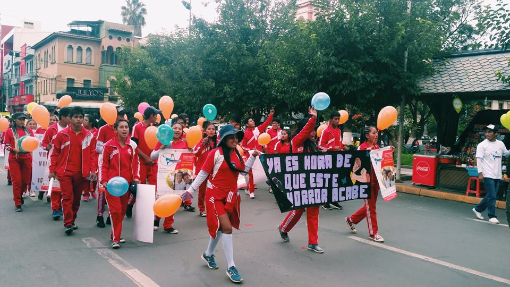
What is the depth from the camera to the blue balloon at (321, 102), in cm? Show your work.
Opposite edges: (311, 101), (330, 101)
Physical size parallel to the image plane ≈ 26.1 cm
Size in pixels = 330 - 311 = 19 px
Focal length ≈ 420 px
Distance from the camera = focal length × physical size / size in pixels = 420 × 26.1 / 19 = 576.9 cm
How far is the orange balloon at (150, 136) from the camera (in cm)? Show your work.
Opposite edges: (150, 125), (152, 149)
Physical size parallel to the image plane ≈ 35.2 cm
Size in pixels = √((152 - 150)² + (149 - 125)²) = 24 px
Distance from the camera = focal length × physical size / size in pixels = 420 × 35.2 / 24 = 616.0 cm
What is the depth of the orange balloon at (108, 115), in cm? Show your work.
Opposite edges: (108, 102), (108, 124)
Physical size parallel to the image plane ≈ 33.5 cm
Size in pixels = 124 - 102 = 22 px
Distance from the camera = focal length × physical size / size in pixels = 420 × 33.5 / 22 = 639.5 cm
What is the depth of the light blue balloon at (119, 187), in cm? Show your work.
Opposite edges: (106, 186), (129, 186)
Physical size parallel to the image plane ≈ 28.4 cm
Size in pixels = 129 - 106 = 23 px
Distance from the camera = focal length × physical size / size in pixels = 420 × 28.4 / 23 = 518.6 cm
